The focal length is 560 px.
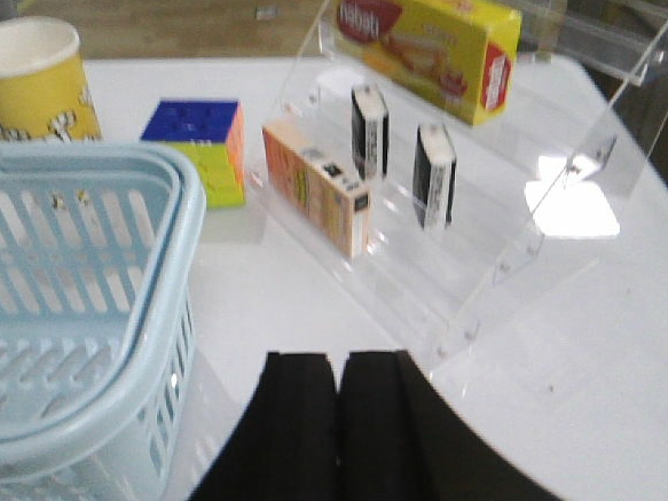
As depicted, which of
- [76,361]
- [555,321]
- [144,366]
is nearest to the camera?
[144,366]

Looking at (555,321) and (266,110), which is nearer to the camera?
(555,321)

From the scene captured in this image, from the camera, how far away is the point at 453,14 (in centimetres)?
42.3

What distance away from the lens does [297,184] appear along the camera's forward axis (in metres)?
0.574

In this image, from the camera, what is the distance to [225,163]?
0.567m

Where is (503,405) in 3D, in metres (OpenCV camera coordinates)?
(0.132, 0.120, 0.446)

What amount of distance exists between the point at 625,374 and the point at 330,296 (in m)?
0.252

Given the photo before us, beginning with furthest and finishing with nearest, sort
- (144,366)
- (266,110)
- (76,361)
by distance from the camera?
(266,110), (76,361), (144,366)

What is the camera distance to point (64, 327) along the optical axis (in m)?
0.486

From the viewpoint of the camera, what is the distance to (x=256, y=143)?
693 millimetres

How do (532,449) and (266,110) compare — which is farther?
(266,110)

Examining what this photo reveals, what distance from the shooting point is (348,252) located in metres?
0.546

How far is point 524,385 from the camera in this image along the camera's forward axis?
18.03 inches

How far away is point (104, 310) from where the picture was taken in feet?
1.573

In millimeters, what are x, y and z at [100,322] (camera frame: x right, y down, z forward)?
(-200, 62, 484)

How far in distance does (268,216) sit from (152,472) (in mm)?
311

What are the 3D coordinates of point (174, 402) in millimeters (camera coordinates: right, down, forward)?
(-112, 107, 399)

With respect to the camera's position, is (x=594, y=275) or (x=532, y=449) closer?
(x=532, y=449)

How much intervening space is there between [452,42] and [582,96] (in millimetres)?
417

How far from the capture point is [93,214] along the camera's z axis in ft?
1.374

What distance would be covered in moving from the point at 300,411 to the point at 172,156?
1.030ft

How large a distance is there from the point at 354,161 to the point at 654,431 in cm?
32.8
